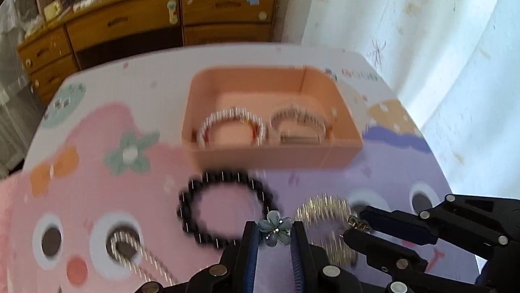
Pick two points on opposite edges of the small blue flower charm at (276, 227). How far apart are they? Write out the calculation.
Real size ≈ 2.3 cm
Endpoints: (269, 212), (285, 245)
Size in pixels = sqrt((285 - 269)^2 + (245 - 212)^2) = 37 px
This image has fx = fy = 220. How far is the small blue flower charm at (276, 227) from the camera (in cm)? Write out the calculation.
Distance = focal length * real size / size in pixels = 220 * 2.3 / 37 = 13.7 cm
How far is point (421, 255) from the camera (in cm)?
20.3
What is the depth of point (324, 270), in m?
0.078
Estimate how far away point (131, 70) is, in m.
0.306
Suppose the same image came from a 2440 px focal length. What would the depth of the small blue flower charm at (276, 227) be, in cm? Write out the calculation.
Distance = focal length * real size / size in pixels = 2440 * 2.3 / 37 = 151.7 cm
